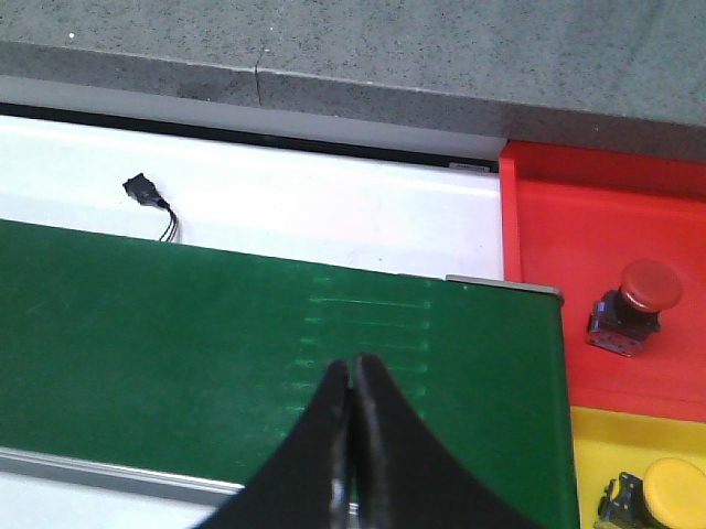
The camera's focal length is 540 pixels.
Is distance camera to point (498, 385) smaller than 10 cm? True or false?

False

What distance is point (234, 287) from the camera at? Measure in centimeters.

35.7 cm

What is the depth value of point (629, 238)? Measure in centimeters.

47.1 cm

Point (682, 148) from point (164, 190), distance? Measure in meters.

0.441 m

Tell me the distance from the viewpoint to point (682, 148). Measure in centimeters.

44.1 cm

